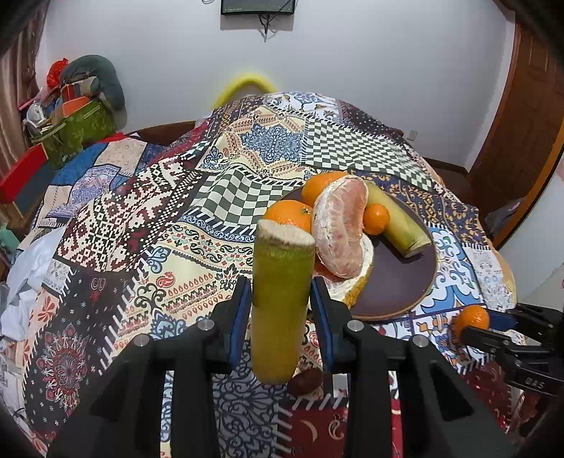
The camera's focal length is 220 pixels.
[request] Where in the image can you see the pale wall?
[reply] 353,87
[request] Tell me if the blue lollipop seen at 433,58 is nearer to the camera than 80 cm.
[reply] no blue lollipop visible
[request] The surface at 230,414 further away than the surface at 227,267?
[reply] no
